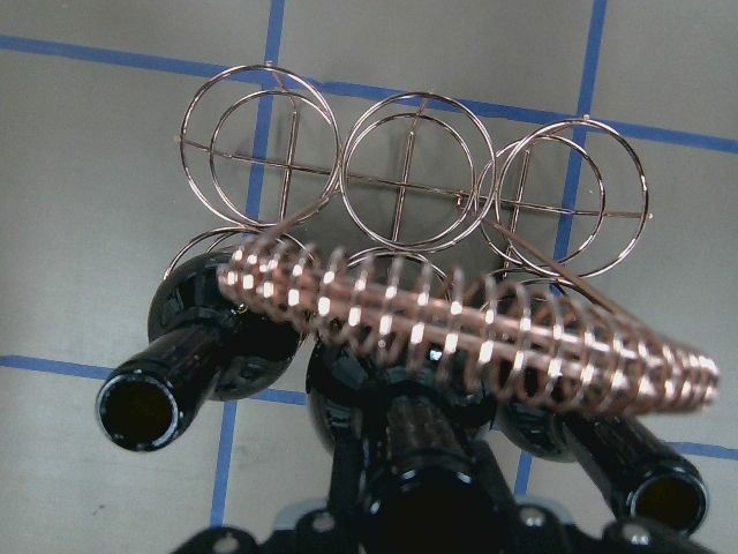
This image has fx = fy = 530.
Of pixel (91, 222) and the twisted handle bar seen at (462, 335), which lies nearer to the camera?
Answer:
twisted handle bar seen at (462, 335)
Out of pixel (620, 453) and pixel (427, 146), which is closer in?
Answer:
pixel (620, 453)
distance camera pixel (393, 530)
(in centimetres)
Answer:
11.5
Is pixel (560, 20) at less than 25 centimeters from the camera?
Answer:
no
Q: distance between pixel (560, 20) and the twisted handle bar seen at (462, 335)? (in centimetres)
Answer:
37.4
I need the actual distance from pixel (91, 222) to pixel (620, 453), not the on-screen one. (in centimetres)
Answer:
38.6
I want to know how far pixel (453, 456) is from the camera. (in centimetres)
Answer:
12.5
